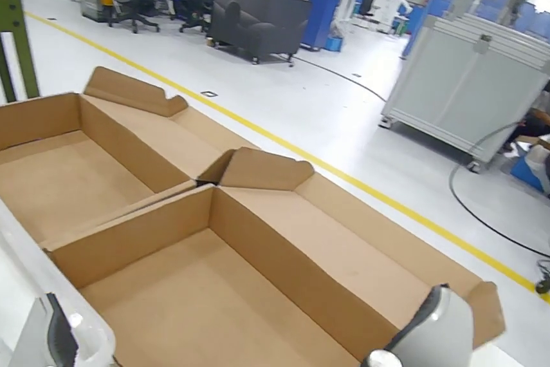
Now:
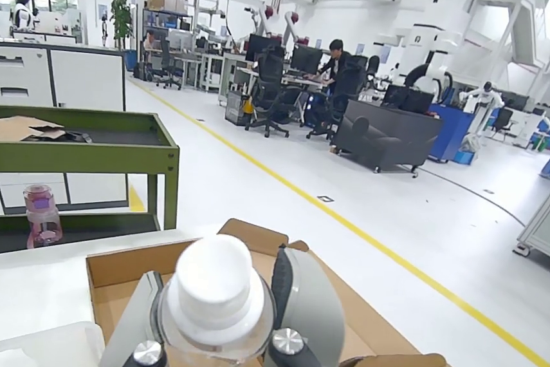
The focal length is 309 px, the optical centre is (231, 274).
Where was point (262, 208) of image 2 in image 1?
hidden
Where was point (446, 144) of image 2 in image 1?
[316, 30]
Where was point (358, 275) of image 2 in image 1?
hidden
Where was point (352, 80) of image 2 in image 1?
out of view
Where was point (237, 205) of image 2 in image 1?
hidden
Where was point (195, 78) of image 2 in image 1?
out of view
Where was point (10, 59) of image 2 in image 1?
out of view
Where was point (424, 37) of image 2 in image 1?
out of view
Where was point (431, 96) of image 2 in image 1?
out of view
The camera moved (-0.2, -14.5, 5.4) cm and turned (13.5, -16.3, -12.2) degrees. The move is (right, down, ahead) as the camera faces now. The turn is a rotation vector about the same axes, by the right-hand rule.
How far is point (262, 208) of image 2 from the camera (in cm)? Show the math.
Match in image 1: hidden, so can't triangulate
Depth by eye ≈ 225.2 cm
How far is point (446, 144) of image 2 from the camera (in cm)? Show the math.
Match in image 1: (316, 30)
Lens distortion: too large to triangulate
Depth by eye ≈ 403.5 cm
